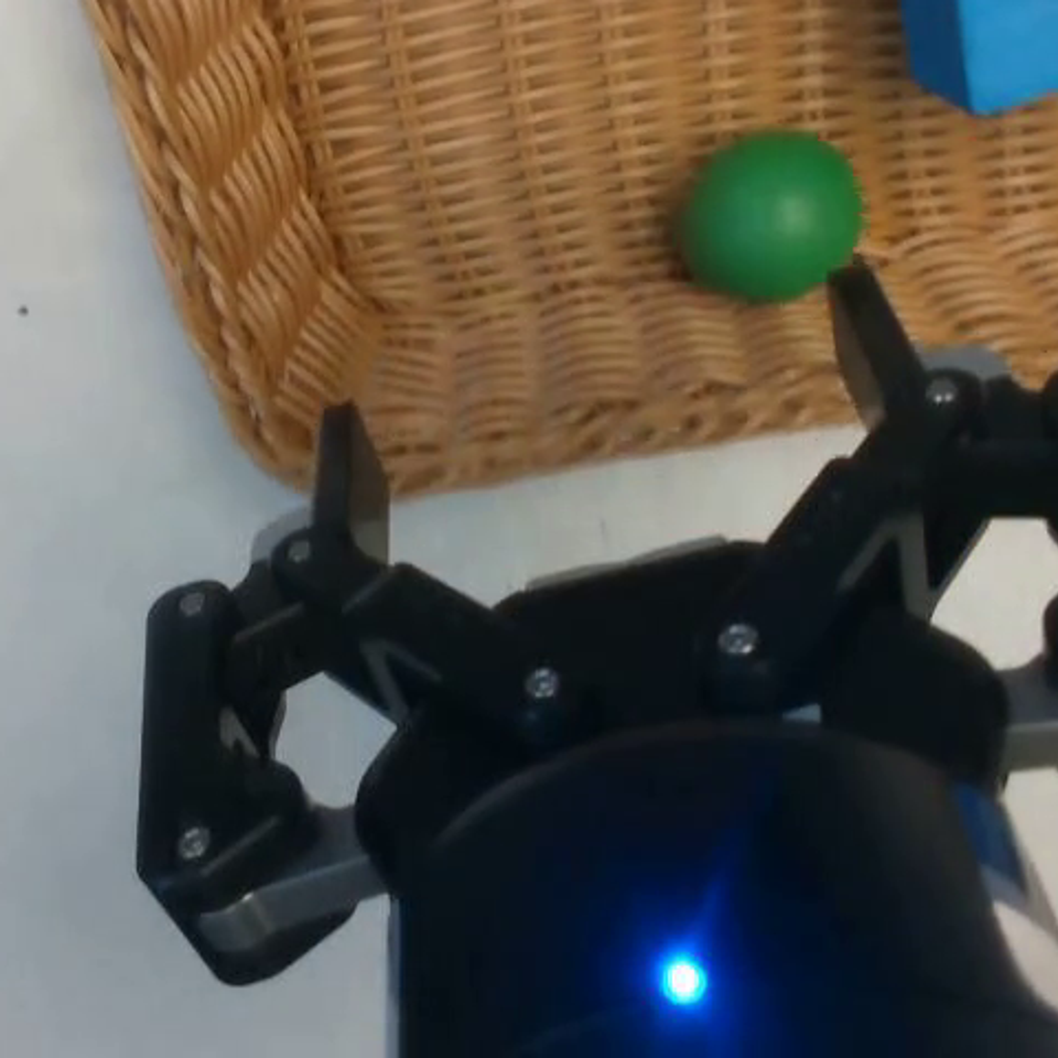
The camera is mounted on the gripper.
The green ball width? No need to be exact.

It's about 4 cm across.

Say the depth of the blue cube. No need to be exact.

Approximately 29 cm.

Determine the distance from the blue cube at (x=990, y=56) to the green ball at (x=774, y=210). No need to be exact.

My estimate is 6 cm.

